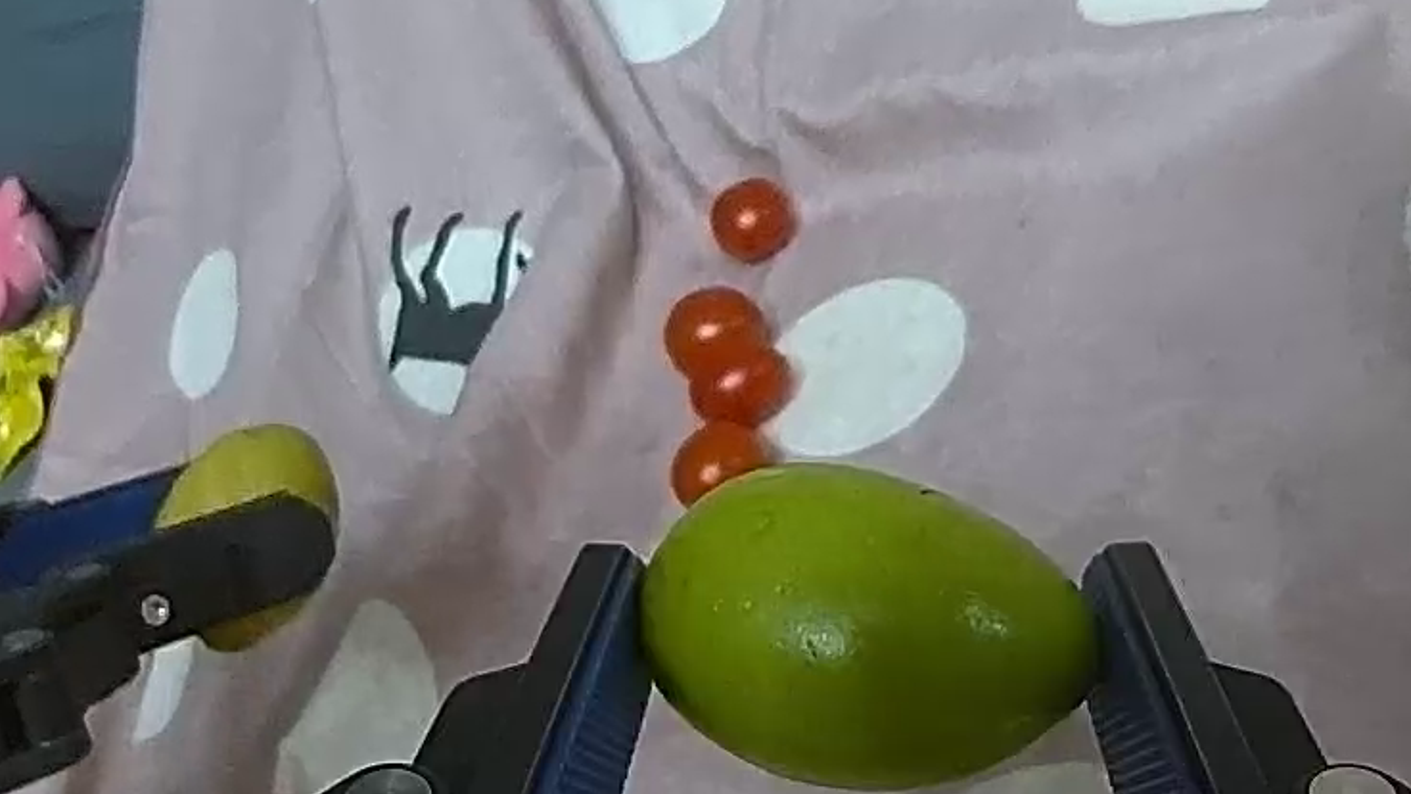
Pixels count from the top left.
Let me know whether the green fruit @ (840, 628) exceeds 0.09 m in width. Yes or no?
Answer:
No
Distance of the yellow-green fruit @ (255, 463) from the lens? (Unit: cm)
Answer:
I'd estimate 19.3 cm.
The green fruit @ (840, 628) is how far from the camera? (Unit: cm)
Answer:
About 10.4 cm from the camera.
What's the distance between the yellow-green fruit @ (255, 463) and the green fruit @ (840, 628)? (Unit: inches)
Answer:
approx 5.6 in
